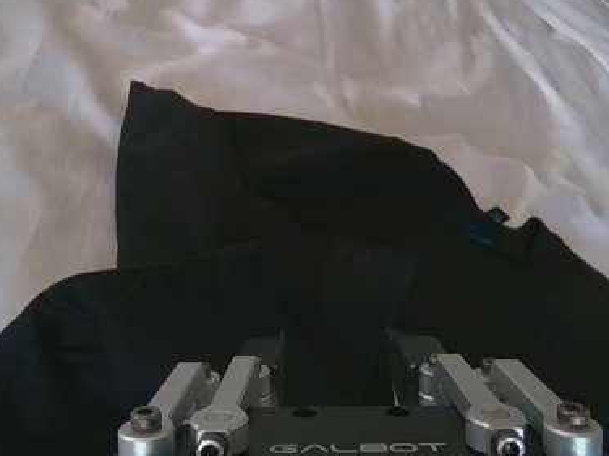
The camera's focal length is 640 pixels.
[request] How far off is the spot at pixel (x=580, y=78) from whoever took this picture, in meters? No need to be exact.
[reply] About 0.96 meters
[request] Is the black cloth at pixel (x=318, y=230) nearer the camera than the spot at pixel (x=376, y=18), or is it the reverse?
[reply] The black cloth at pixel (x=318, y=230)
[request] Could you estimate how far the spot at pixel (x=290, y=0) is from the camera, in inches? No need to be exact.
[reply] About 23 inches
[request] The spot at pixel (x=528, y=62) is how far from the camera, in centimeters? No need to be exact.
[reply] About 90 centimeters
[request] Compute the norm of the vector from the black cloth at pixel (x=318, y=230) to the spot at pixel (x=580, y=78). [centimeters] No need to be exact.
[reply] About 77 centimeters
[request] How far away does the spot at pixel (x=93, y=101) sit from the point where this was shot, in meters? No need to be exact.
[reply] About 0.35 meters
